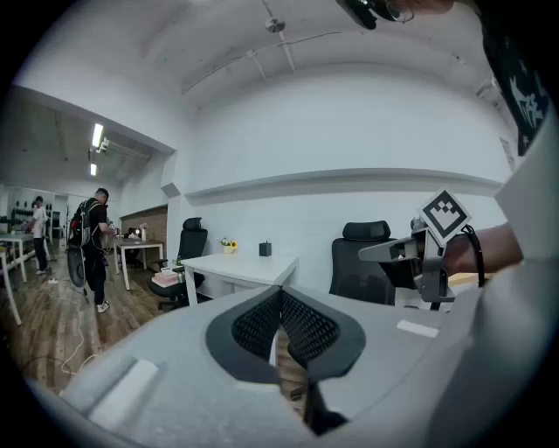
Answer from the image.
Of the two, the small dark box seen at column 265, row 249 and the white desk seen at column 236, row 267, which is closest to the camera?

The white desk.

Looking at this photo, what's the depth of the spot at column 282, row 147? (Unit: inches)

Roughly 45.0 inches.

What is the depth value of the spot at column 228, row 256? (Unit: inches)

Roughly 45.4 inches.

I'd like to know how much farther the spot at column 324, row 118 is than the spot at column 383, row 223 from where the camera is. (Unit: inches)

Roughly 6.7 inches.

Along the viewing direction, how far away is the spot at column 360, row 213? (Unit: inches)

Roughly 40.9 inches.

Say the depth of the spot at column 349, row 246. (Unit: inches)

Roughly 36.4 inches.

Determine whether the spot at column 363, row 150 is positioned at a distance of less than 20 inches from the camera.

No.

